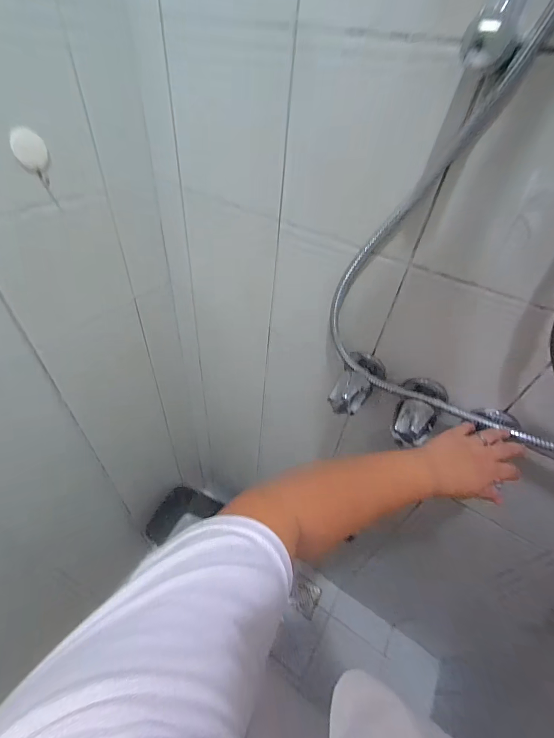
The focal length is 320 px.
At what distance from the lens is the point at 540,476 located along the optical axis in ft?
1.709

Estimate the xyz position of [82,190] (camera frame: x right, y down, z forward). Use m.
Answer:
(-0.294, -0.268, 0.481)

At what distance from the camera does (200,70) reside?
43.8cm

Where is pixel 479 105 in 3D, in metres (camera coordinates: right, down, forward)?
(0.188, -0.246, 0.298)

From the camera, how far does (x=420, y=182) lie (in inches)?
14.13

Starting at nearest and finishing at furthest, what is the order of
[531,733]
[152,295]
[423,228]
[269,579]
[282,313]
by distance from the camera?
1. [269,579]
2. [423,228]
3. [282,313]
4. [152,295]
5. [531,733]

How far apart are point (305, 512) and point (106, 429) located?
0.579m

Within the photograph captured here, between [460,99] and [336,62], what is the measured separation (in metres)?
0.138

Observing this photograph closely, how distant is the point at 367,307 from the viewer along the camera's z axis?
1.596ft

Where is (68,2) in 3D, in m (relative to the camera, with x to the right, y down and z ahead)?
(-0.245, -0.432, 0.377)

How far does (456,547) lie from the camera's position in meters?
0.792

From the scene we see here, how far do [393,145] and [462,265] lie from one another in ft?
0.531

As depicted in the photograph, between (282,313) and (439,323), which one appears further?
(282,313)

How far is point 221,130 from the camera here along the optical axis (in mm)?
476

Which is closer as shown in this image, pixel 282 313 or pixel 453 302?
pixel 453 302

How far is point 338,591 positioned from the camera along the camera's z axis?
1.139m

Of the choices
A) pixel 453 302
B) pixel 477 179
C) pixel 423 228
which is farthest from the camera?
pixel 453 302

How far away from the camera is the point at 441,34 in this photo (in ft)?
0.941

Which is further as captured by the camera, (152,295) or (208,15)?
(152,295)

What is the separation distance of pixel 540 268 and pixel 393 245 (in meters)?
0.159

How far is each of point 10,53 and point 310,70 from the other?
1.097ft

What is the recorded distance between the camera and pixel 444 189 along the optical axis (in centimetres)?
35.2

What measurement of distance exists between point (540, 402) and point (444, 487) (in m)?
0.198
